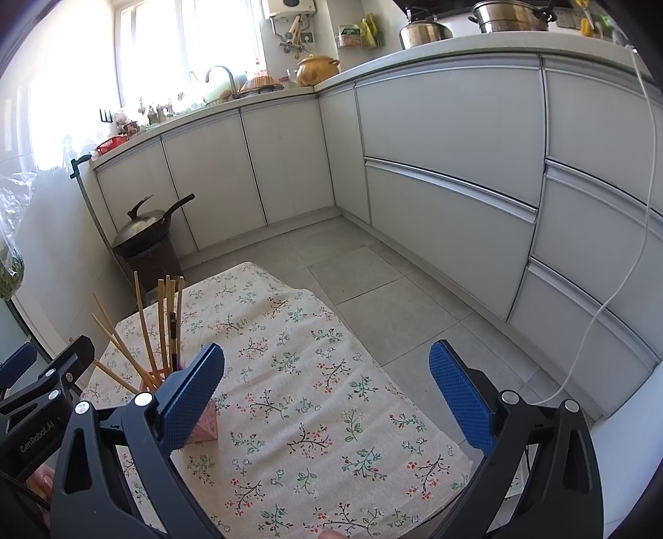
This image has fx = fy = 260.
Question: Which is more close to camera, point (198, 123) or point (429, 76)?
A. point (198, 123)
B. point (429, 76)
Answer: B. point (429, 76)

Question: Which is more close to camera, point (317, 126) or point (460, 268)?
A. point (460, 268)
B. point (317, 126)
Answer: A. point (460, 268)

Question: Which is more close to camera, point (226, 389) or point (280, 97)?
A. point (226, 389)
B. point (280, 97)
Answer: A. point (226, 389)

Question: Length of the straight line joining point (280, 97) and point (226, 389)?
A. 1244 mm
B. 2345 mm
C. 4419 mm
Answer: A. 1244 mm

Question: Need depth of point (359, 165) from the camera.
A. 1031 mm
B. 1839 mm
Answer: A. 1031 mm

Question: Estimate, in the real 3D scene, the distance from point (317, 126) to point (460, 268).
A. 1004 mm
B. 1529 mm
Answer: A. 1004 mm

